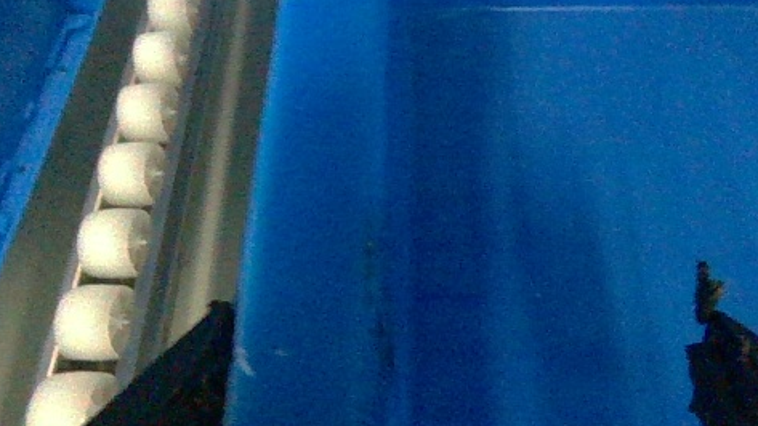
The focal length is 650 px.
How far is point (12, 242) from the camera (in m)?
0.27
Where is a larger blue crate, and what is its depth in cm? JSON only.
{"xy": [600, 36], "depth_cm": 29.1}
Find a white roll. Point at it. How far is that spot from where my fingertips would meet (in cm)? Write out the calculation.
Where the fingertips would meet: pixel (482, 336), depth ~ 10.0 cm
White roll: pixel (112, 239), depth ~ 26.7 cm
Forward = object depth - fingertip depth = 26.7 - 10.0 = 16.7 cm
Right of the fingertips ~ -13.9 cm
Down from the fingertips ~ -0.2 cm
Distance = sqrt(forward**2 + right**2 + down**2) = sqrt(16.7**2 + (-13.9)**2 + (-0.2)**2) = 21.7 cm
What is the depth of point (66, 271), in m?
0.27
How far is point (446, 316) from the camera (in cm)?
23.6
